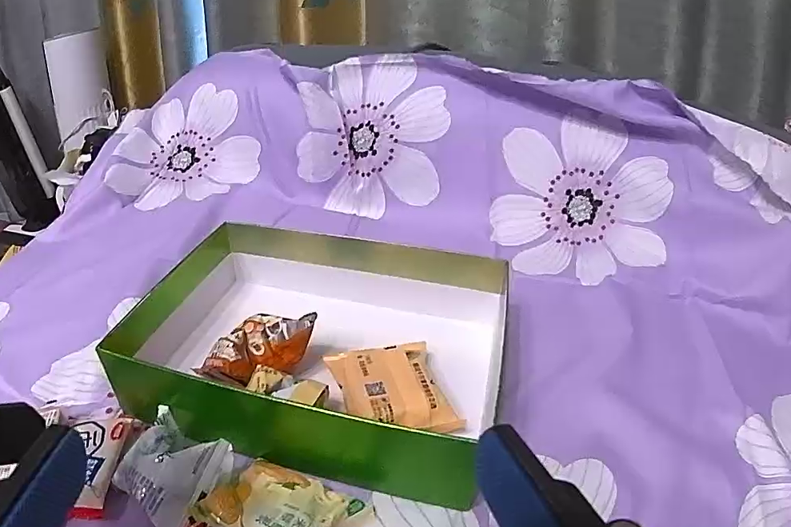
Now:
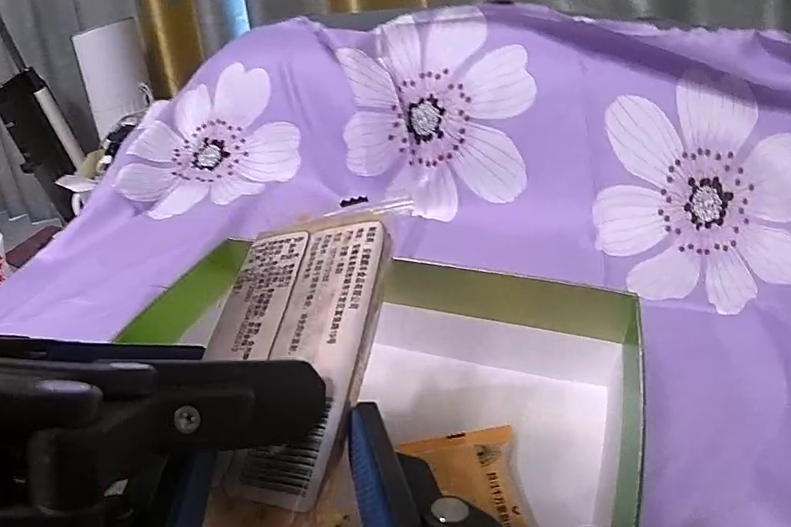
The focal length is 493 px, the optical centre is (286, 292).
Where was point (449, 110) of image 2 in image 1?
[382, 134]
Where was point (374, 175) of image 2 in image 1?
[320, 182]
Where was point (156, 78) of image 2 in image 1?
[115, 86]
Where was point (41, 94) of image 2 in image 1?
[5, 93]
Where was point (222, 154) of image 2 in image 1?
[193, 159]
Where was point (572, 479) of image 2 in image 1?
[469, 377]
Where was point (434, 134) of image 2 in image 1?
[369, 152]
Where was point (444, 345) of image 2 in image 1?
[378, 298]
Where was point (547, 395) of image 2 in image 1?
[450, 329]
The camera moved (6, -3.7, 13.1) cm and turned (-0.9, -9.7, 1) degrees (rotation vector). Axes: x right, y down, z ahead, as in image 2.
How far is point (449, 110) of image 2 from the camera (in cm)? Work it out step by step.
Match in image 1: (382, 134)
Lens distortion: too large to triangulate
Depth ≈ 44.7 cm
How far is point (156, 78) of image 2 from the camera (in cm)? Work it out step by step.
Match in image 1: (115, 86)
Lens distortion: too large to triangulate
Depth ≈ 115.0 cm
